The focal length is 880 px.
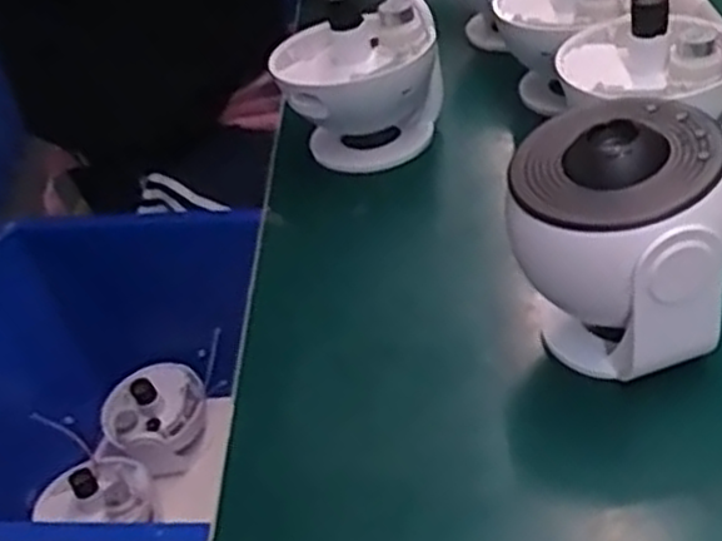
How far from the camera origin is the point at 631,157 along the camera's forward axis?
0.404 m

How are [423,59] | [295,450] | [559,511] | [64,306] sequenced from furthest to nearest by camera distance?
[64,306]
[423,59]
[295,450]
[559,511]

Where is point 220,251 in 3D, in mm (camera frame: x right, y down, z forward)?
(-151, -20, 1005)

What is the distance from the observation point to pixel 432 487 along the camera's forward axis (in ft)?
1.385

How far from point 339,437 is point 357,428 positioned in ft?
0.033

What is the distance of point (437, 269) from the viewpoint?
0.544m

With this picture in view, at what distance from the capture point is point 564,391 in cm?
45.0

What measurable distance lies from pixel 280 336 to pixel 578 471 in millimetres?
194

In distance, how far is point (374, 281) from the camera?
55.4 centimetres

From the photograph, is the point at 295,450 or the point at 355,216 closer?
the point at 295,450

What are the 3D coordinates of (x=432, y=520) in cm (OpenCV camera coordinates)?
(3.4, 11.8, 41.2)

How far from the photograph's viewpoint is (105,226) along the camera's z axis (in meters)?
1.007

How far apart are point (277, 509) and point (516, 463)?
0.117m

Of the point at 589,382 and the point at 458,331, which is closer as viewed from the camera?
the point at 589,382

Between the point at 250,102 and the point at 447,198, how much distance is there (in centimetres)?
50.6

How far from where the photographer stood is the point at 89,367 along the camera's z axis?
3.589ft

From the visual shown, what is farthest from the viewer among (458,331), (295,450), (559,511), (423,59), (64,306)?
(64,306)

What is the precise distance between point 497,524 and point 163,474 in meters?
0.719

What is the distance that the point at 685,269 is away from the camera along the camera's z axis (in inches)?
15.15

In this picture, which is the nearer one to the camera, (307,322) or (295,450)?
(295,450)

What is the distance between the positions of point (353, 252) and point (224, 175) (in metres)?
0.527

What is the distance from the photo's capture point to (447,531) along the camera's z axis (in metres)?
0.407

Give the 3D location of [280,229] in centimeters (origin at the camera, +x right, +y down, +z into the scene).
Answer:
(-5.3, -2.7, 61.4)
